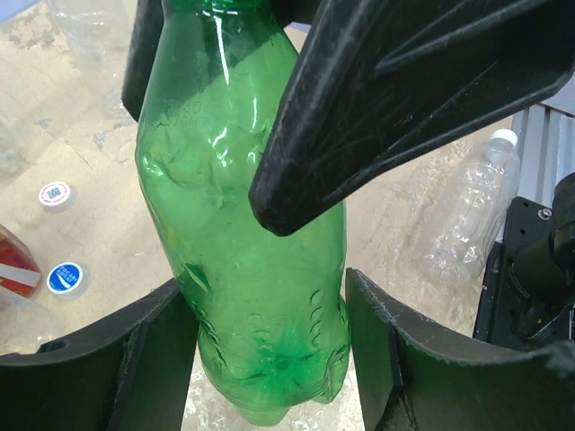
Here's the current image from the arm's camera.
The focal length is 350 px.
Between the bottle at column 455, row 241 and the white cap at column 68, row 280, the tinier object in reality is the white cap.
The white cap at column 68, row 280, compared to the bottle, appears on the left side in the image.
